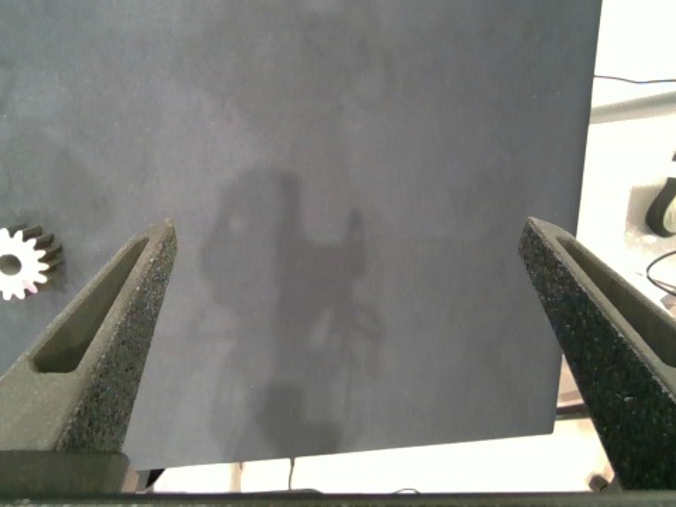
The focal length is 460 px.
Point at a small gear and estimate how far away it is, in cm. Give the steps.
Position in the image: (20, 258)
Endpoints: (13, 227), (20, 297)
Apparent span = sqrt((20 - 13)^2 + (297 - 227)^2) = 70 px
True span: about 4.9 cm
Distance from the camera = focal length * true span / apparent span = 460 * 4.9 / 70 = 32.2 cm
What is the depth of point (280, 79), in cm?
34.1
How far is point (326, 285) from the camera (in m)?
0.376
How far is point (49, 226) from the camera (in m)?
0.338
